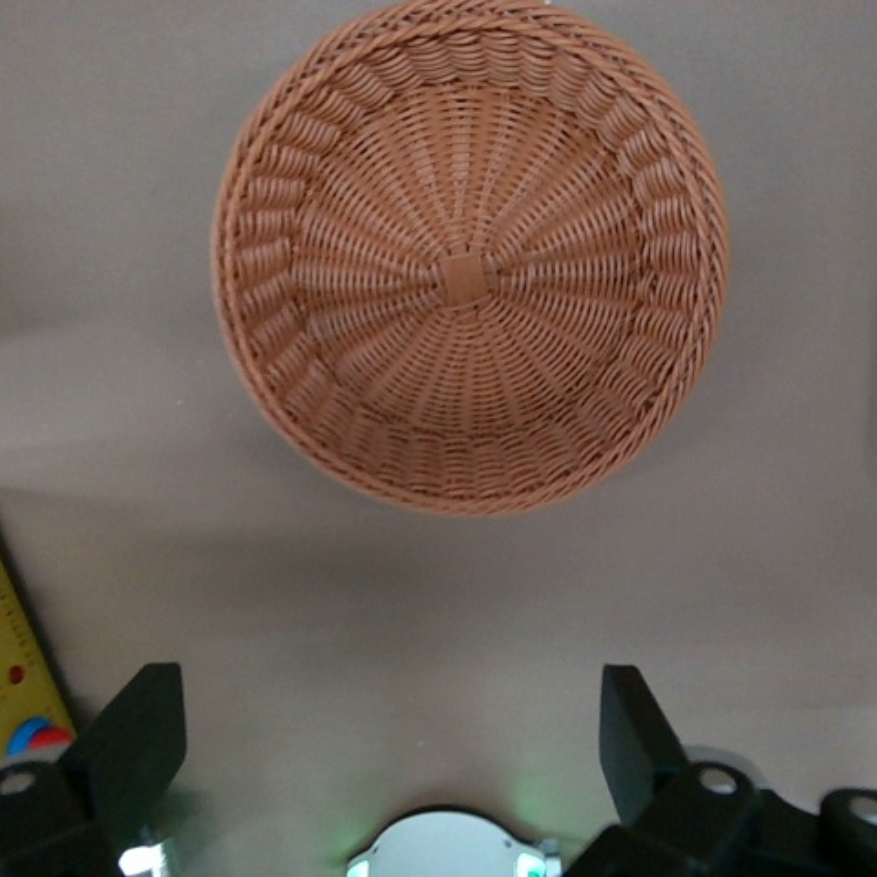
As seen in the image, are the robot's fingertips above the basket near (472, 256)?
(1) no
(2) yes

1

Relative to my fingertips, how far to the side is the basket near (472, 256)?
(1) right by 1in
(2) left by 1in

1

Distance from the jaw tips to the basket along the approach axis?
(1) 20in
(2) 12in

2

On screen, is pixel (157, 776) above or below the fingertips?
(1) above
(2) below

2

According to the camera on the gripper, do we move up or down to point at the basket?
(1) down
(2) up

2

